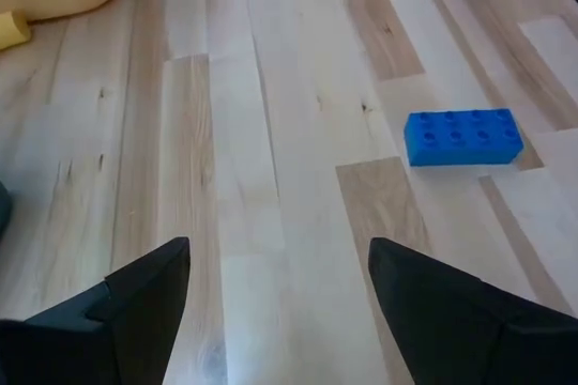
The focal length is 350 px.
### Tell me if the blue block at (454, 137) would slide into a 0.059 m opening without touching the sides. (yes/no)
yes

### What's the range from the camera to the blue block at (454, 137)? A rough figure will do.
0.23 m

